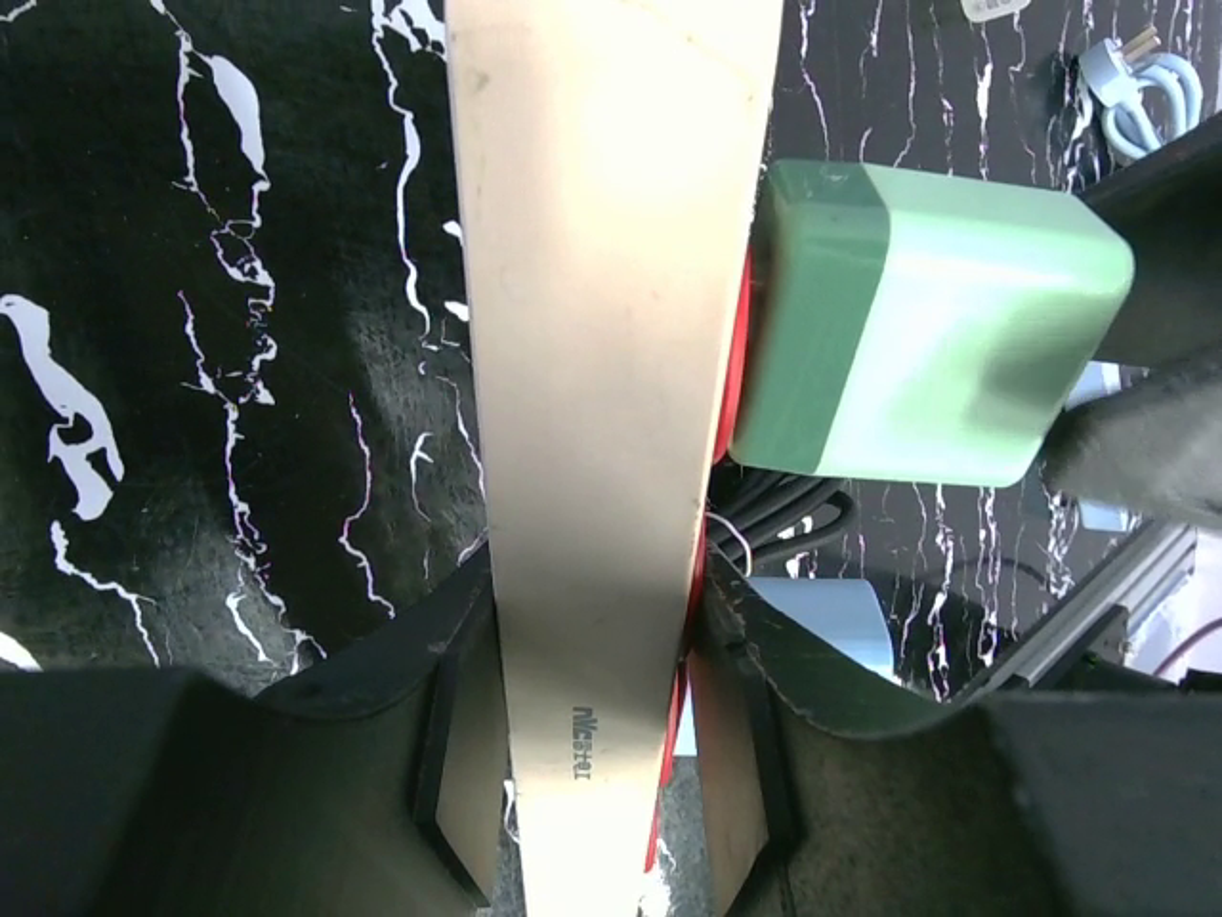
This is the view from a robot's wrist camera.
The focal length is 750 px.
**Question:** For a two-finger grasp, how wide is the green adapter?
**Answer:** A gripper closing on the green adapter needs an opening of about 4.4 centimetres.

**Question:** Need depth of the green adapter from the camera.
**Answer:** The green adapter appears at a camera distance of 9.1 centimetres.

